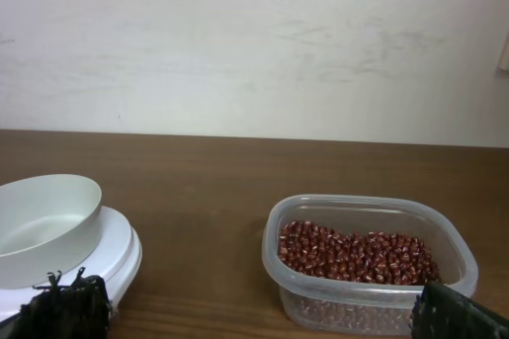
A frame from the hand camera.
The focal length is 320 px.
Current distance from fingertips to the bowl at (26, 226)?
approx. 32.8 centimeters
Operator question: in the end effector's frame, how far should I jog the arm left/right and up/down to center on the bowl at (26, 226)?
24.2 centimeters to the left / 10.6 centimeters down
